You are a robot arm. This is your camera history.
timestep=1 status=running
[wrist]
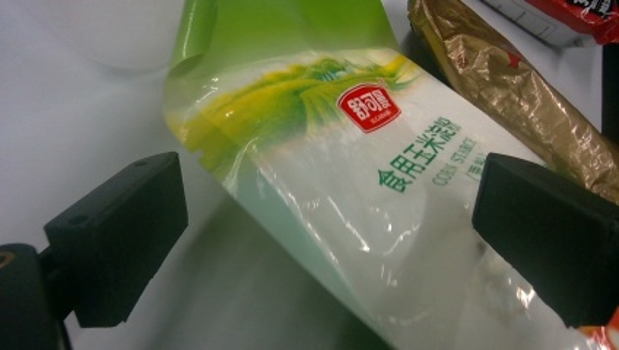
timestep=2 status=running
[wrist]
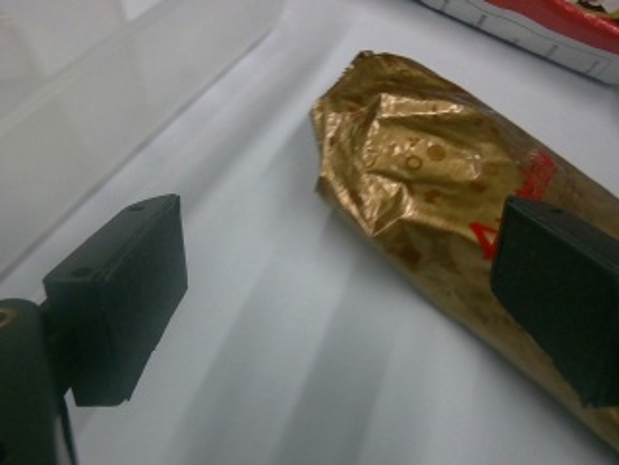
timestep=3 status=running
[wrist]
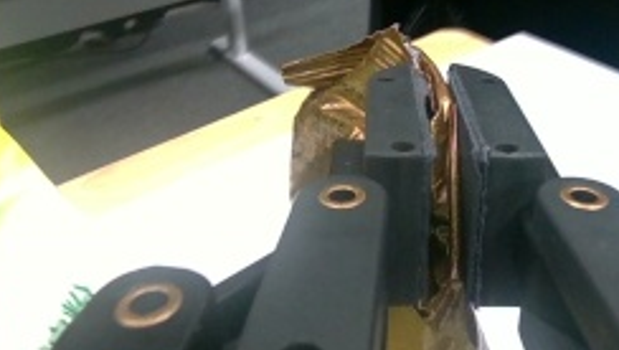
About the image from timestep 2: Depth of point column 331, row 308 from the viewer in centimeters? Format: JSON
{"answer_cm": 13.9}

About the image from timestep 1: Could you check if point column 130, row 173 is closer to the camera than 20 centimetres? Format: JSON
{"answer": true}

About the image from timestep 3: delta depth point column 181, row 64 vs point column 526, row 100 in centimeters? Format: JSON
{"answer_cm": 151.4}

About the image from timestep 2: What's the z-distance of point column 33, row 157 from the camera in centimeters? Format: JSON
{"answer_cm": 10.9}

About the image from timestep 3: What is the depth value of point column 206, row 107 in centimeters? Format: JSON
{"answer_cm": 171.6}

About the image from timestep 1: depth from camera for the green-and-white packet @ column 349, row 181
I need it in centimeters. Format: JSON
{"answer_cm": 9.0}

